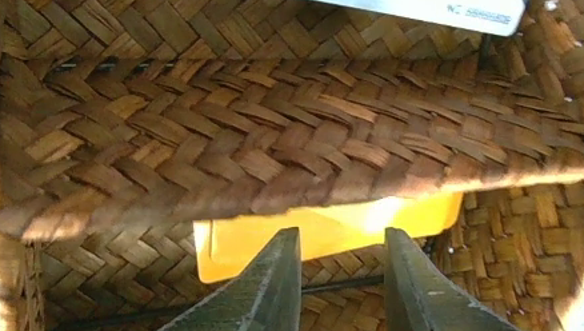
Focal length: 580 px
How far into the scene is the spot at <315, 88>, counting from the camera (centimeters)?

16cm

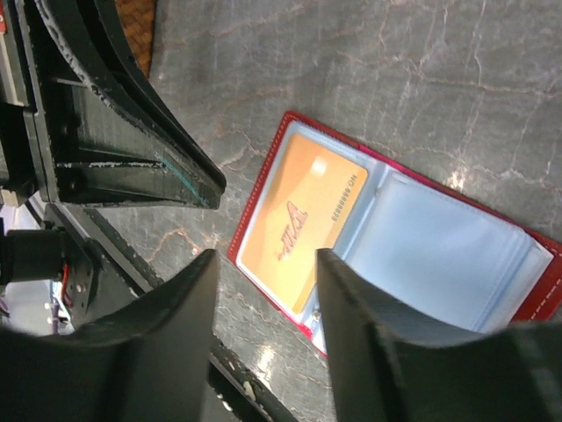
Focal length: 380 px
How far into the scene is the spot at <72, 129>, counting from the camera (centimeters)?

18cm

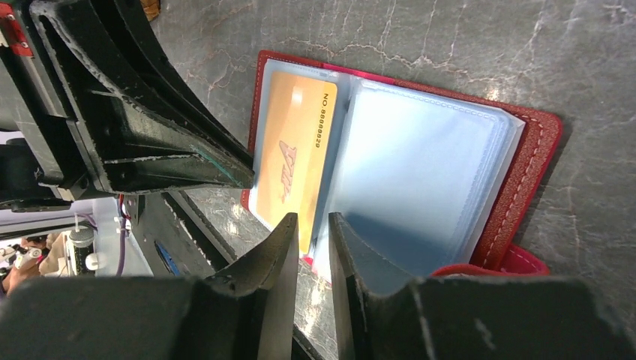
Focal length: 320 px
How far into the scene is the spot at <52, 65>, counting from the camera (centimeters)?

13cm

